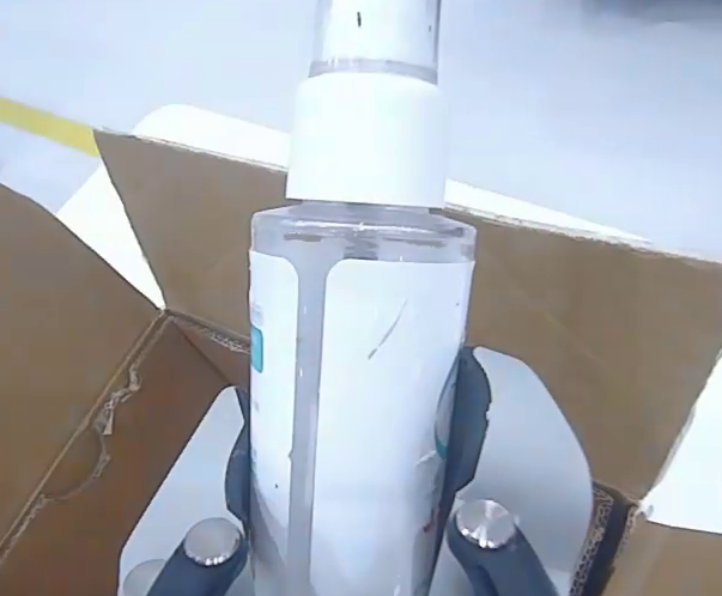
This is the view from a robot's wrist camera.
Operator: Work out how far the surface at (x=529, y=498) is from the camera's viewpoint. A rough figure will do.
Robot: 4 inches
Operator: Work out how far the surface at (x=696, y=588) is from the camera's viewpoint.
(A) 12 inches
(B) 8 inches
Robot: B
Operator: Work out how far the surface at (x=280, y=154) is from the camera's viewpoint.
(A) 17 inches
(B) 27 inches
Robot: B
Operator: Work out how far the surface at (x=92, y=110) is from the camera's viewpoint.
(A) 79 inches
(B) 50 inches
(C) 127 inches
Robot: A
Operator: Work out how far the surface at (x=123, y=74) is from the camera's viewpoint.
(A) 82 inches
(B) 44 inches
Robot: A
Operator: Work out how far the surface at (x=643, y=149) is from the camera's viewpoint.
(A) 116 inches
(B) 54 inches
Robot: B
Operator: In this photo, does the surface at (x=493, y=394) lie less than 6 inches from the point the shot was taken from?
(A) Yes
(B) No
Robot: A
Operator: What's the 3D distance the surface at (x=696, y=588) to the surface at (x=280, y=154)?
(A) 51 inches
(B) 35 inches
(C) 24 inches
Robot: C
